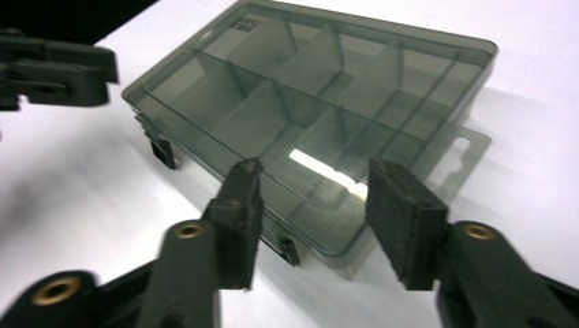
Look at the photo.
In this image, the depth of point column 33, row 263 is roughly 20.3 cm.
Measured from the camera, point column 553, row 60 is 18.4 cm away.
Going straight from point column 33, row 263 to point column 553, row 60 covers 36.6 cm.
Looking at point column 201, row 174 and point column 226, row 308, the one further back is point column 201, row 174.
